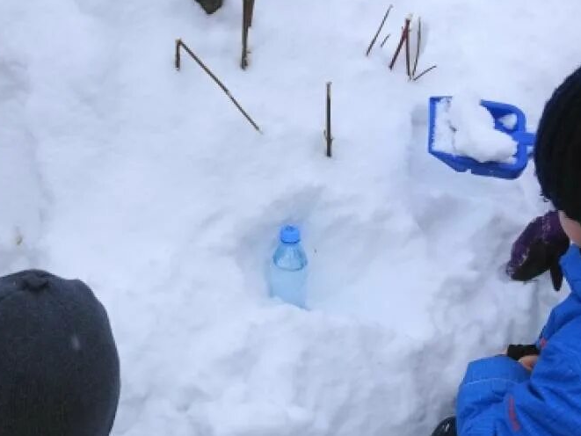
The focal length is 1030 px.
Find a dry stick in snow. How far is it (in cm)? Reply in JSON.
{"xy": [214, 78], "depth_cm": 146.7}
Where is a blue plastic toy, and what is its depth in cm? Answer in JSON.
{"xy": [500, 127], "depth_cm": 154.7}
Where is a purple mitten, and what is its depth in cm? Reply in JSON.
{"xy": [540, 250], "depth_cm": 142.0}
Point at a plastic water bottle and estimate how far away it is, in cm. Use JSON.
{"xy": [288, 268], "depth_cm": 141.7}
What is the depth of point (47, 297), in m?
0.927
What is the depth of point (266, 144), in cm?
148.2
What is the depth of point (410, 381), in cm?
137.6
